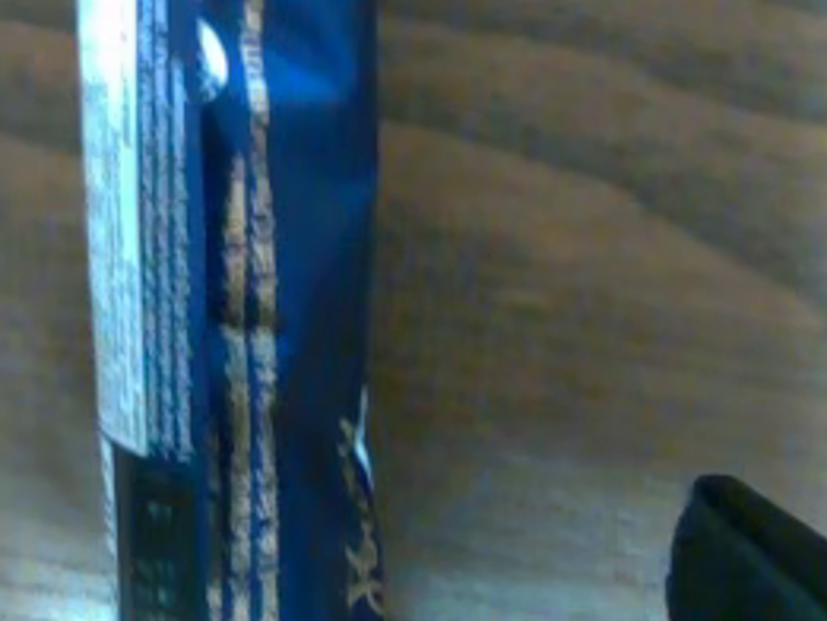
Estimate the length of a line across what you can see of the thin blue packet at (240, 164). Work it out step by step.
Physical size ≈ 2.6 cm
Endpoints: (88, 166), (376, 163)
Size in pixels = √((376 − 88)² + (166 − 163)²) = 288 px
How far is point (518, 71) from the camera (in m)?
0.11
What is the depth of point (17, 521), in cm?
11.4
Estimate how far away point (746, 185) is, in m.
0.11
